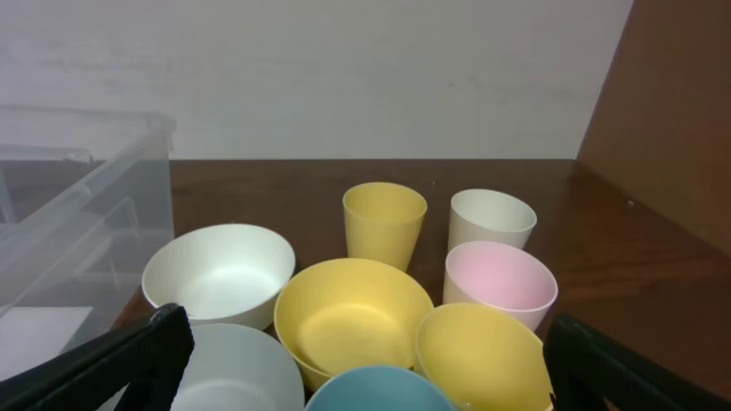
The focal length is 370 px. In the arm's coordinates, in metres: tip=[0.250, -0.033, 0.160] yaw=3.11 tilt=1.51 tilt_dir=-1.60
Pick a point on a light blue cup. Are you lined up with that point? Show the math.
Light blue cup: pixel (377, 387)
Where the gripper would land if it went straight down: below the picture
Gap right in the picture ~ 0.009 m
Gap up in the picture ~ 0.058 m
Picture right, in the arm's axes = (cos(yaw), sin(yaw)) = (cos(3.11), sin(3.11)) = (-1.000, 0.032)
Picture up, in the arm's axes = (-sin(yaw), cos(yaw)) = (-0.032, -1.000)
Move = gap right * picture right + gap up * picture up = 0.009 * (-1.000, 0.032) + 0.058 * (-0.032, -1.000) = (-0.011, -0.058) m
Target = tip + move = (0.250, -0.033) + (-0.011, -0.058) = (0.239, -0.091) m
Distance to move = sqrt((-0.011)**2 + (-0.058)**2) = 0.059 m
Lined up (within 0.02 m)? 0.059 >= 0.02, so no
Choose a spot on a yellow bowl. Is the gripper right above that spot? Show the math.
Yellow bowl: pixel (354, 306)
Where the gripper would land if it went straight down: below the picture
Gap right in the picture ~ -0.005 m
Gap up in the picture ~ 0.184 m
Picture right, in the arm's axes = (cos(yaw), sin(yaw)) = (cos(3.11), sin(3.11)) = (-1.000, 0.032)
Picture up, in the arm's axes = (-sin(yaw), cos(yaw)) = (-0.032, -1.000)
Move = gap right * picture right + gap up * picture up = -0.005 * (-1.000, 0.032) + 0.184 * (-0.032, -1.000) = (-0.001, -0.184) m
Target = tip + move = (0.250, -0.033) + (-0.001, -0.184) = (0.249, -0.217) m
Distance to move = sqrt((-0.001)**2 + (-0.184)**2) = 0.184 m
Lined up (within 0.02 m)? 0.184 >= 0.02, so no
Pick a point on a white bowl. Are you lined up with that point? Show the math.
White bowl: pixel (222, 270)
Where the gripper would land if it went straight down: below the picture
Gap right in the picture ~ -0.134 m
Gap up in the picture ~ 0.217 m
Picture right, in the arm's axes = (cos(yaw), sin(yaw)) = (cos(3.11), sin(3.11)) = (-1.000, 0.032)
Picture up, in the arm's axes = (-sin(yaw), cos(yaw)) = (-0.032, -1.000)
Move = gap right * picture right + gap up * picture up = -0.134 * (-1.000, 0.032) + 0.217 * (-0.032, -1.000) = (0.127, -0.221) m
Target = tip + move = (0.250, -0.033) + (0.127, -0.221) = (0.377, -0.254) m
Distance to move = sqrt(0.127**2 + (-0.221)**2) = 0.255 m
Lined up (within 0.02 m)? 0.255 >= 0.02, so no
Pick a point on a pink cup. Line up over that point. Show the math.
Pink cup: pixel (496, 277)
Where the gripper would land if it went straight down: below the picture
Gap right in the picture ~ 0.112 m
Gap up in the picture ~ 0.177 m
Picture right, in the arm's axes = (cos(yaw), sin(yaw)) = (cos(3.11), sin(3.11)) = (-1.000, 0.032)
Picture up, in the arm's axes = (-sin(yaw), cos(yaw)) = (-0.032, -1.000)
Move = gap right * picture right + gap up * picture up = 0.112 * (-1.000, 0.032) + 0.177 * (-0.032, -1.000) = (-0.118, -0.173) m
Target = tip + move = (0.250, -0.033) + (-0.118, -0.173) = (0.132, -0.206) m
Distance to move = sqrt((-0.118)**2 + (-0.173)**2) = 0.209 m
Lined up to begin with (within 0.02 m)? 0.209 >= 0.02, so no
